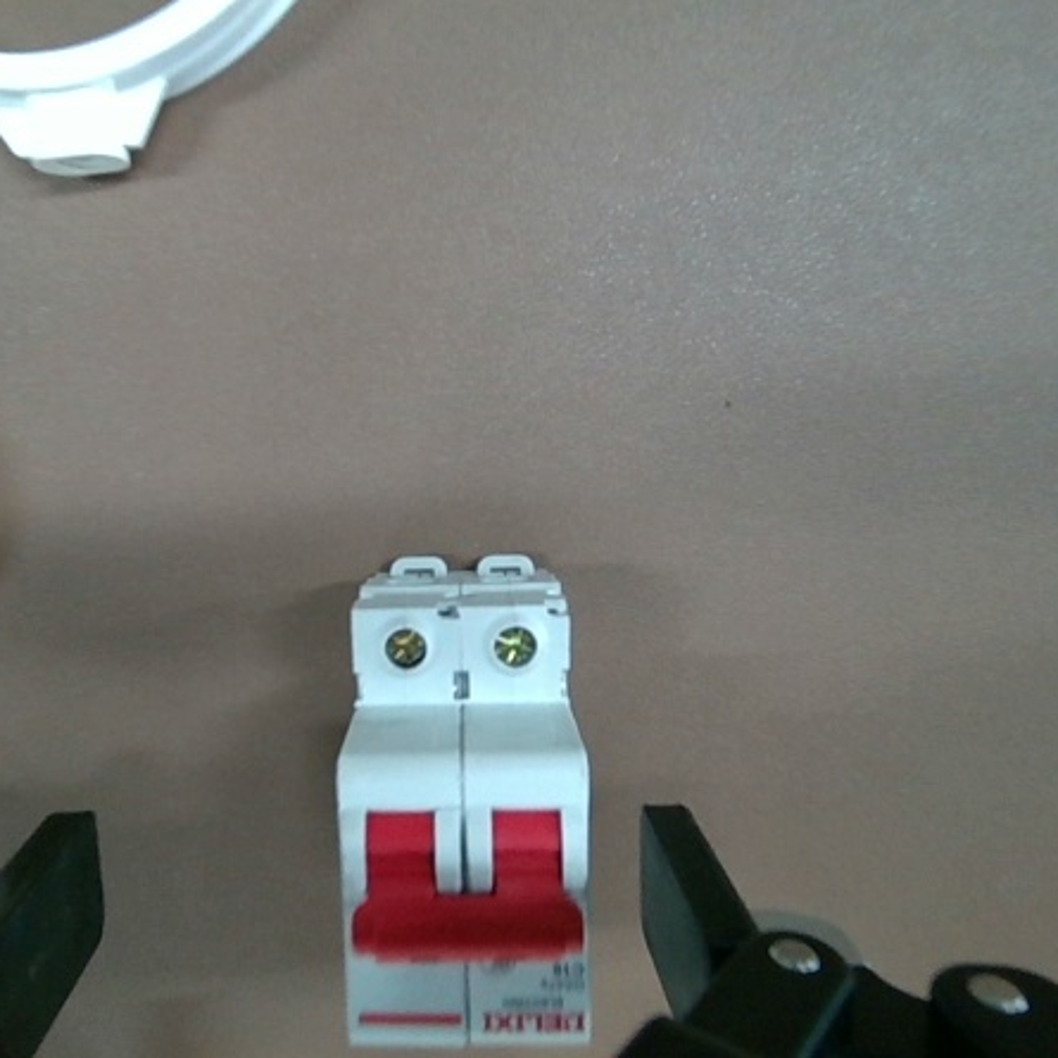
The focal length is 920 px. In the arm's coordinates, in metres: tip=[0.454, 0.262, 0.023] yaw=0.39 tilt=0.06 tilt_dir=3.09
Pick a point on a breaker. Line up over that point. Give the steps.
Breaker: pixel (462, 807)
Going straight down, the gripper lands at: (370, 826)
Gap right in the image ≈ 0.017 m
Gap up in the image ≈ 0.019 m
Image right, in the arm's axes = (cos(yaw), sin(yaw)) = (cos(0.39), sin(0.39)) = (0.925, 0.380)
Image up, in the arm's axes = (-sin(yaw), cos(yaw)) = (-0.380, 0.925)
Move = gap right × image right + gap up × image up = 0.017 × (0.925, 0.380) + 0.019 × (-0.380, 0.925) = (0.009, 0.024) m
Target = tip + move = (0.454, 0.262) + (0.009, 0.024) = (0.463, 0.286) m
Distance to move = √(0.009² + 0.024²) = 0.026 m
Already lined up (within 0.02 m)? 0.026 ≥ 0.02, so no
